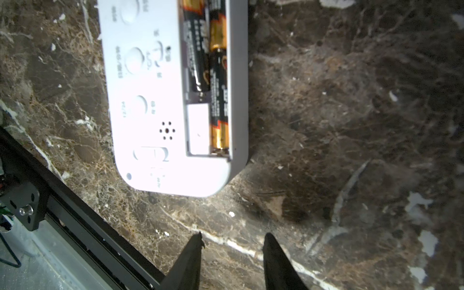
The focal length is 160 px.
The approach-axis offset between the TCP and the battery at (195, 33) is 2.5 centimetres.
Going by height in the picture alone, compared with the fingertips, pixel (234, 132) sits higher.
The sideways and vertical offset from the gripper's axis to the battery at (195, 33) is 1.6 centimetres left and 9.9 centimetres up.
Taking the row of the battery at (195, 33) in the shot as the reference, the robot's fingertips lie below it.
